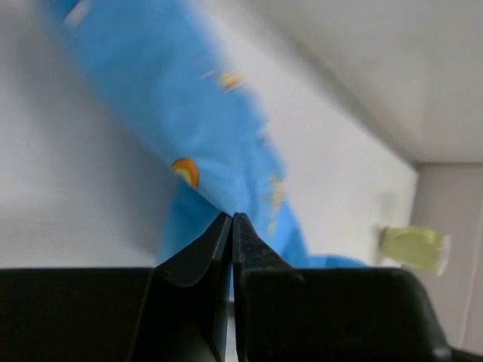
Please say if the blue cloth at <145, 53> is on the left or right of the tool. left
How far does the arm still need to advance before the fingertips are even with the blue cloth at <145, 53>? 0.108 m
